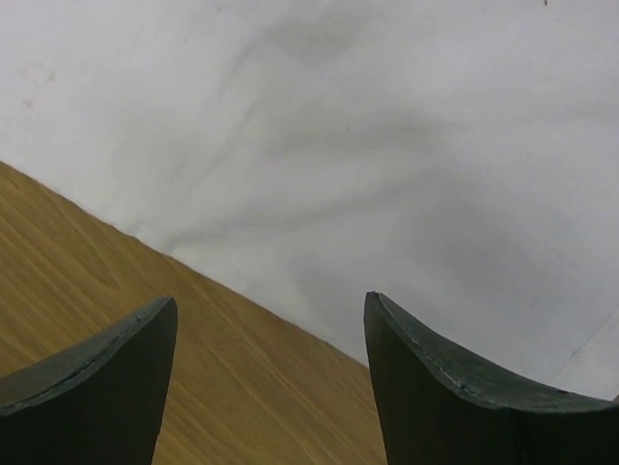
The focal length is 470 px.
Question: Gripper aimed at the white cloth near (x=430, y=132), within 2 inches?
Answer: No

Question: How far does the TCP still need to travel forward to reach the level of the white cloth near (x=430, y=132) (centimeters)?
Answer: About 5.9 centimeters

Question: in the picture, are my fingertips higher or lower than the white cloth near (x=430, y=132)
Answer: Lower

